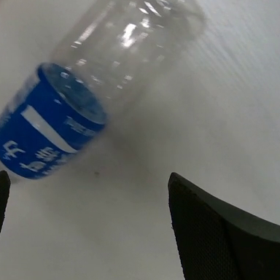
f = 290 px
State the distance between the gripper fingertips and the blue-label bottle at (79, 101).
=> 6.2 cm.
